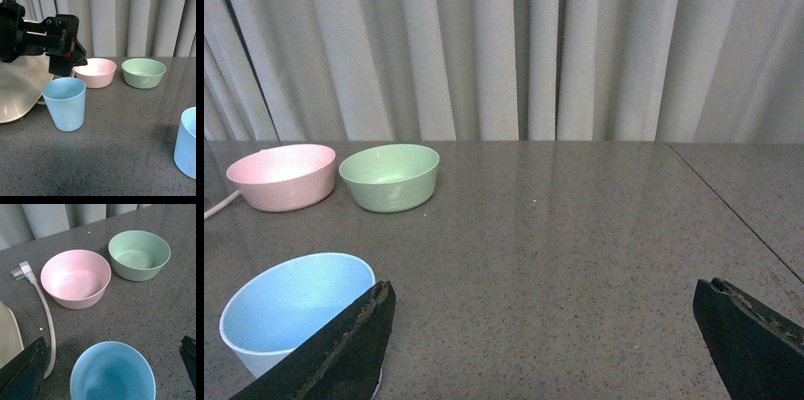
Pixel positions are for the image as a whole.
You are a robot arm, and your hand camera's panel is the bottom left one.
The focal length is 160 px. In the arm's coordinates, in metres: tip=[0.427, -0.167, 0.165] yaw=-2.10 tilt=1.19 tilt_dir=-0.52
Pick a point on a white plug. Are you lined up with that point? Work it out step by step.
White plug: pixel (22, 271)
Spot straight below the gripper: (102, 387)
Offset right in the image ≈ -0.150 m
Offset up in the image ≈ 0.196 m
Image right, in the arm's axes = (cos(yaw), sin(yaw)) = (cos(-2.10), sin(-2.10)) = (-0.505, -0.863)
Image up, in the arm's axes = (-sin(yaw), cos(yaw)) = (0.863, -0.505)
Move = offset right * image right + offset up * image up = -0.150 * (-0.505, -0.863) + 0.196 * (0.863, -0.505) = (0.245, 0.030) m
Target = tip + move = (0.427, -0.167) + (0.245, 0.030) = (0.672, -0.137) m
Length of the move = sqrt(0.245^2 + 0.030^2) = 0.247 m
Lined up (within 0.02 m)? 0.247 >= 0.02, so no
